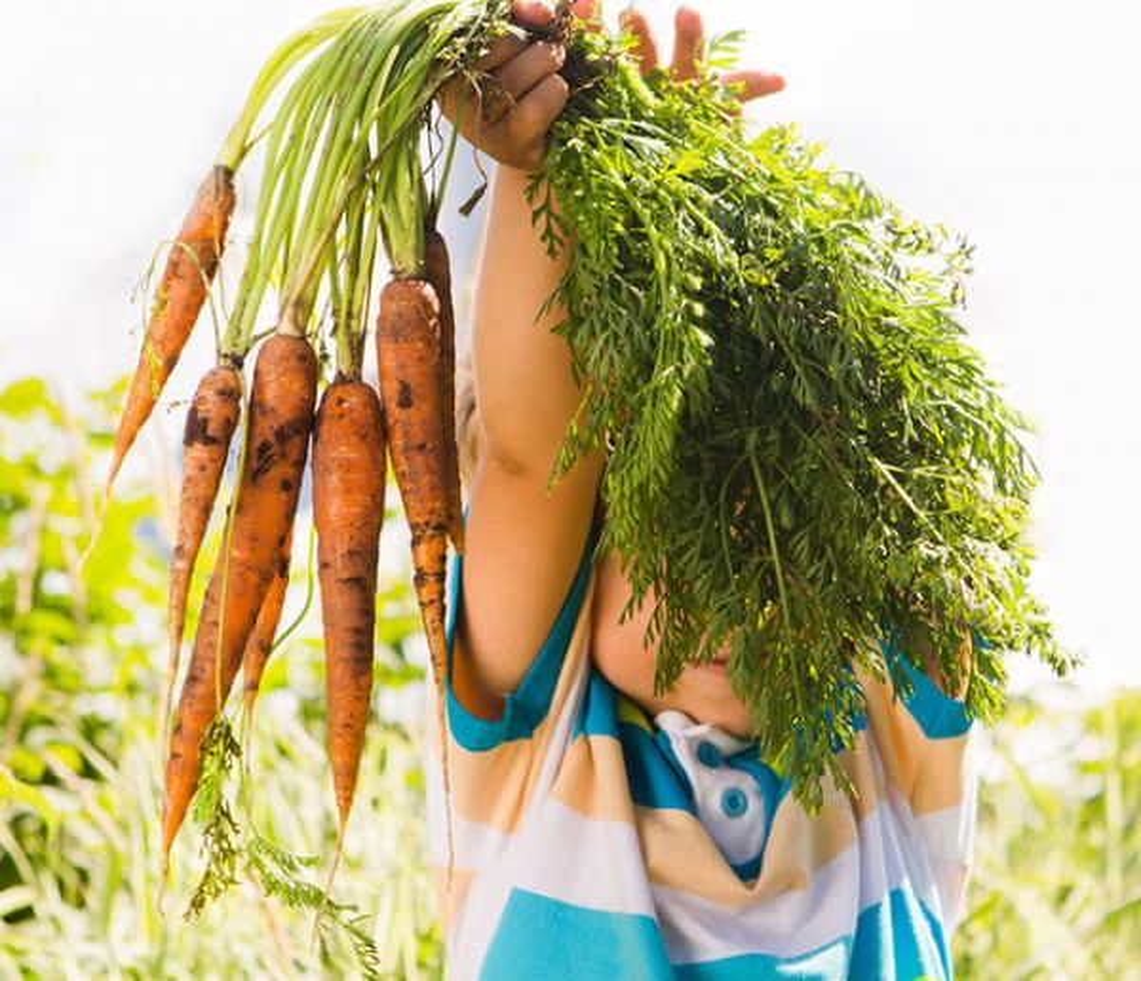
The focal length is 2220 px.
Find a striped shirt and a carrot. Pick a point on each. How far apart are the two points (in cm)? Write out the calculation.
Striped shirt: pixel (691, 833), depth: about 102.9 cm
Carrot: pixel (246, 556), depth: about 90.0 cm
Difference across the image: about 22.9 cm
Depth difference = 102.9 - 90.0 = 12.9 cm
Total distance = sqrt(difference across the image^2 + depth difference^2) = sqrt(22.9^2 + 12.9^2) = 26.3 cm
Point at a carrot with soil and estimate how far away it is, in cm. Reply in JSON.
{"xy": [348, 571], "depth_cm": 92.0}
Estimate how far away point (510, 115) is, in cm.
87.4
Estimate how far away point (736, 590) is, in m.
0.897
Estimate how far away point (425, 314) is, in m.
0.890
